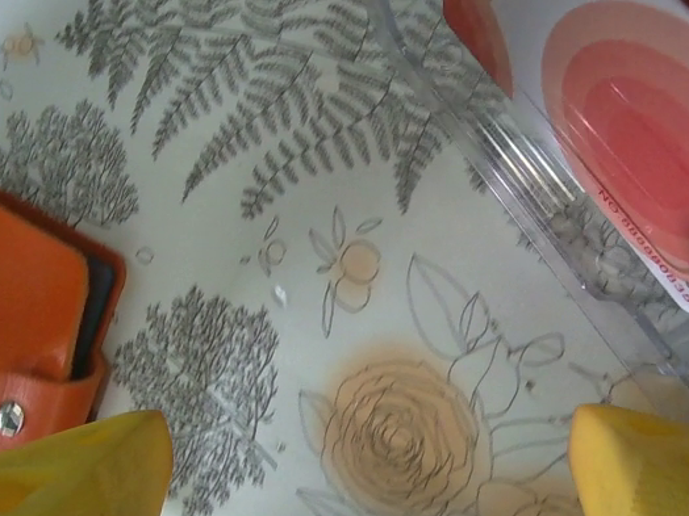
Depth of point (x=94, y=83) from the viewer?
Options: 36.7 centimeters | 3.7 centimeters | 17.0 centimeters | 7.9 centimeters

17.0 centimeters

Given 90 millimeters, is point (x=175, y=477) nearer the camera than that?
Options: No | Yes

No

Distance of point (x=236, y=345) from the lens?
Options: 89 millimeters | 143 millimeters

143 millimeters

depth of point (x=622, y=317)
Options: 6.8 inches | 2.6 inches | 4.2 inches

4.2 inches

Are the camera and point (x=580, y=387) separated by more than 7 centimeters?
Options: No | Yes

Yes

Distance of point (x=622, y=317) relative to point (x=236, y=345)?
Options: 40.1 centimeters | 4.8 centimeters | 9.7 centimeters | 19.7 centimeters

9.7 centimeters

